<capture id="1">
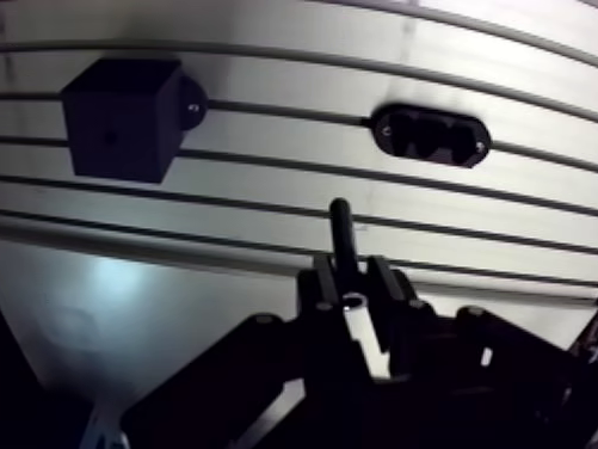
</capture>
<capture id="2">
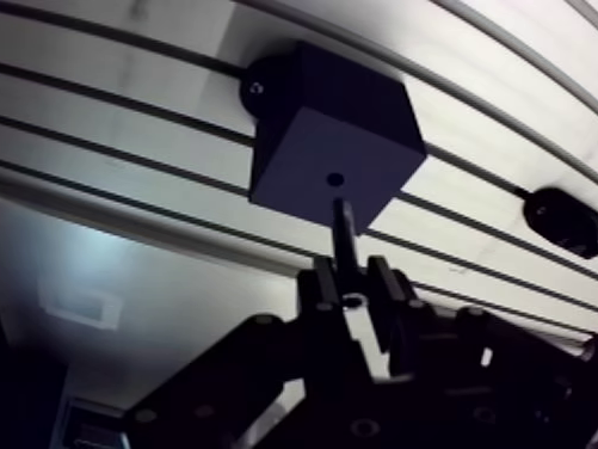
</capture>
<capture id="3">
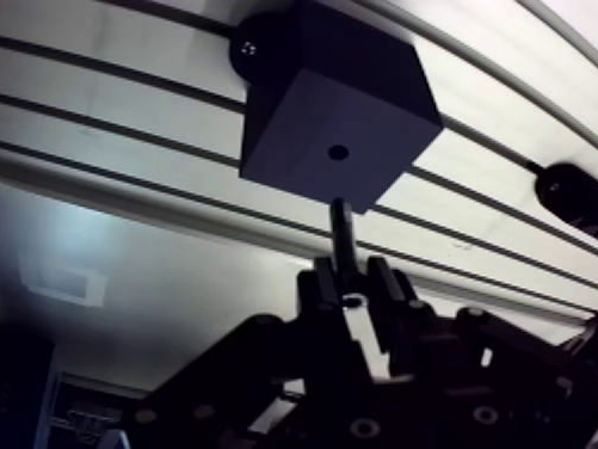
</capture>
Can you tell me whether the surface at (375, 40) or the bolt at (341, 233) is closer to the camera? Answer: bolt at (341, 233)
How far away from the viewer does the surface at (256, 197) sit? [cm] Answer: 35.3
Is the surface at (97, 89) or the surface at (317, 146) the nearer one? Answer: surface at (317, 146)
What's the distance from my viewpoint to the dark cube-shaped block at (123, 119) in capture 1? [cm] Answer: 30.0
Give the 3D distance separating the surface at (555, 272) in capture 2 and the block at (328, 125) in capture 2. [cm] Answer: 36.0
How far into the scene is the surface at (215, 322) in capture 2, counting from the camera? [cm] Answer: 49.3
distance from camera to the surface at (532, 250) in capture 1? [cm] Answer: 44.6
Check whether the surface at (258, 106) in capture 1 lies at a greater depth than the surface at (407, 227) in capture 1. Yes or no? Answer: no
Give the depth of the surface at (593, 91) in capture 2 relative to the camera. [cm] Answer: 27.1
